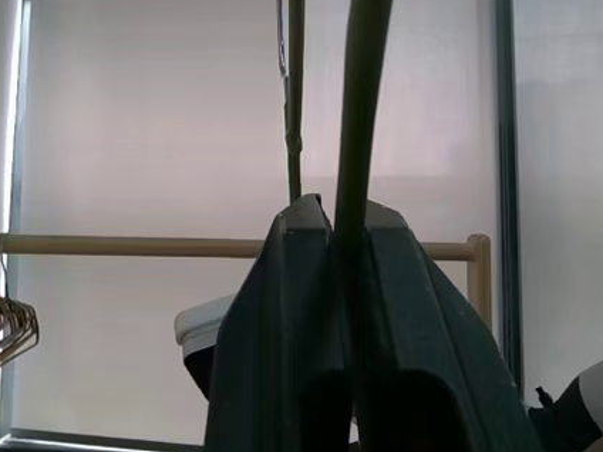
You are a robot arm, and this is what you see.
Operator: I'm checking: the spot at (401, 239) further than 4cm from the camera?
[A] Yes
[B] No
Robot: A
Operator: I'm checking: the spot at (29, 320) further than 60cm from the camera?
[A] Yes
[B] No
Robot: A
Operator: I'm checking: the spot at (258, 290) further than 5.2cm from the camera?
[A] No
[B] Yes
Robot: B
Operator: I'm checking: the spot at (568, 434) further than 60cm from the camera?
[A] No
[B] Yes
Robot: A
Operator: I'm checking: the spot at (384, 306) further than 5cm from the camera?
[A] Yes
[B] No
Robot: A
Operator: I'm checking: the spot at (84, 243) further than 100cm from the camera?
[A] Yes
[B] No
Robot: B
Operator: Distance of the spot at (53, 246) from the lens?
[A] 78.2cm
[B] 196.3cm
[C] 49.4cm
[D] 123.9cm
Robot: A
